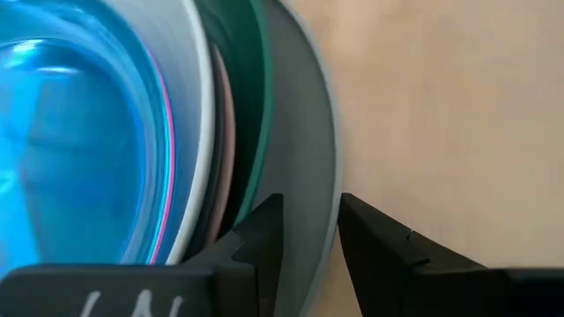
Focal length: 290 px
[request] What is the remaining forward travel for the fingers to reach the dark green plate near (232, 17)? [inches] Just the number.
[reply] 2.1
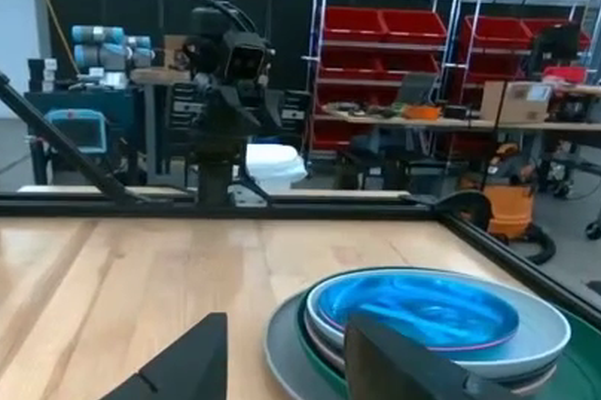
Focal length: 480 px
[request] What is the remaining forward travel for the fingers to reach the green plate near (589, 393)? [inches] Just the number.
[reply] 7.9
